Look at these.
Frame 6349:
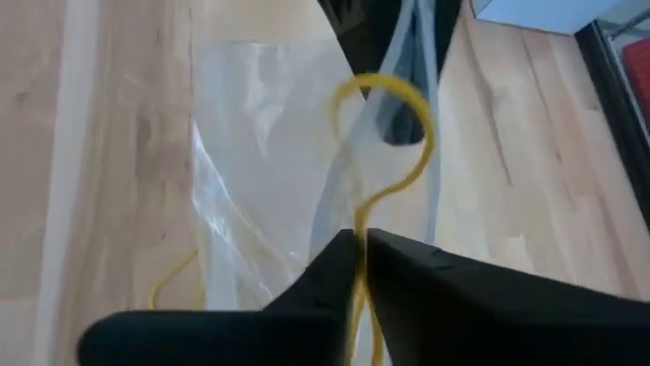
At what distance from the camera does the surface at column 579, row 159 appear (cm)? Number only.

35.1

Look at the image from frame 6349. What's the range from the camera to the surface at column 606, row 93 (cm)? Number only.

39.2

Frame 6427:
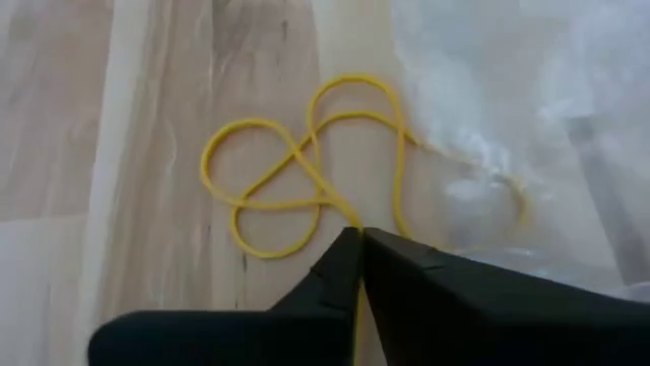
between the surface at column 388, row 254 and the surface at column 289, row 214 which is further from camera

surface at column 289, row 214

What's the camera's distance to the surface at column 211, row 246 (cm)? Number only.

10.3

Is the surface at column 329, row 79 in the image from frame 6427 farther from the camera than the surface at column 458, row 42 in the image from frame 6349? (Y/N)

N

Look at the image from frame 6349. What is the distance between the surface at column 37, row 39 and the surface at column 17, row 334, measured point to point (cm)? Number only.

18.0

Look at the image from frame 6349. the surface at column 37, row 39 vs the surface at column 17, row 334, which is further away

surface at column 37, row 39

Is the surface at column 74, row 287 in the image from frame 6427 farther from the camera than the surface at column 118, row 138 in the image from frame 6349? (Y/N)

N

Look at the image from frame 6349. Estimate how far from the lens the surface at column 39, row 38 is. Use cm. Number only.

21.2

